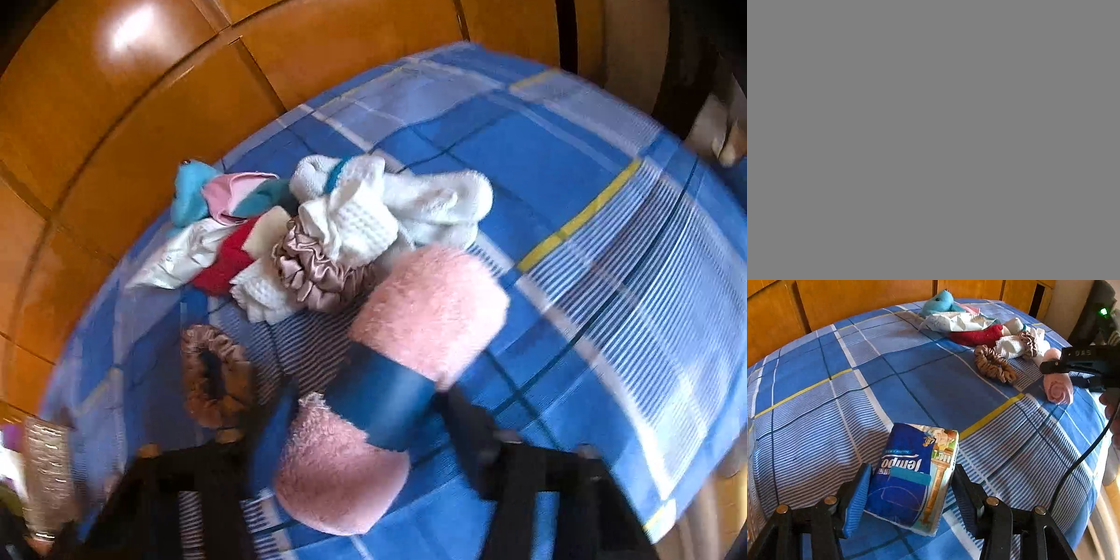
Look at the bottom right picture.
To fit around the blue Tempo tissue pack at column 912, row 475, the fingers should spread 1.8 inches.
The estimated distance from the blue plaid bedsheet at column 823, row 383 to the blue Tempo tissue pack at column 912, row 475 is 7.1 inches.
